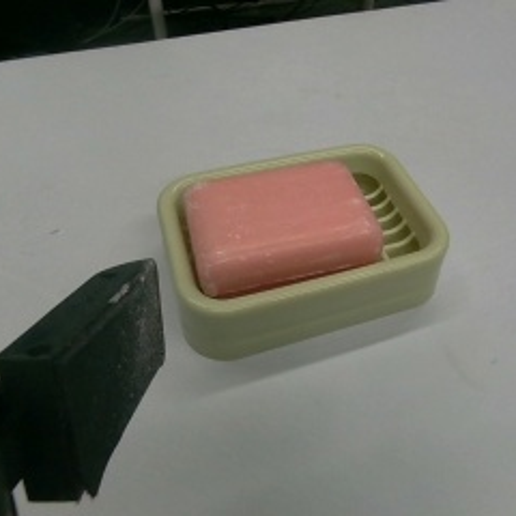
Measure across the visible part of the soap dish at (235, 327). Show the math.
True size ≈ 12.0 cm
Edges: (173, 275), (440, 218)
Size in the image = √((440 - 173)² + (275 - 218)²) = 273 px
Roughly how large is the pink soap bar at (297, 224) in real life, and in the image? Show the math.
True size ≈ 7.4 cm
Edges: (192, 243), (370, 211)
Size in the image = √((370 - 192)² + (243 - 211)²) = 181 px
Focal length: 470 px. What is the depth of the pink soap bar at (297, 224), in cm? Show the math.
Depth = focal length · true size / size in the image = 470 · 7.4 / 181 = 19.2 cm
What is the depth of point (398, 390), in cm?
19.2
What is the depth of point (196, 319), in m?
0.181
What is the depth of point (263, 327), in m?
0.188
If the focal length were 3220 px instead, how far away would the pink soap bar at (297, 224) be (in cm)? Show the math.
Depth = focal length · true size / size in the image = 3220 · 7.4 / 181 = 131.6 cm
